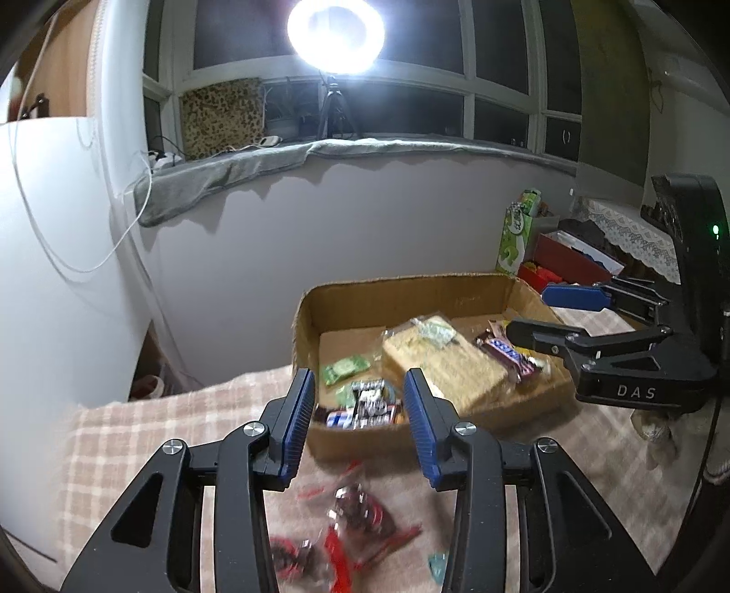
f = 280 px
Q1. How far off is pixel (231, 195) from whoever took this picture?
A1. 526 millimeters

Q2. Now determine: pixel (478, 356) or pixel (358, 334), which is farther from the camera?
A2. pixel (358, 334)

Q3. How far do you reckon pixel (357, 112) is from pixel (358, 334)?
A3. 1310 millimeters

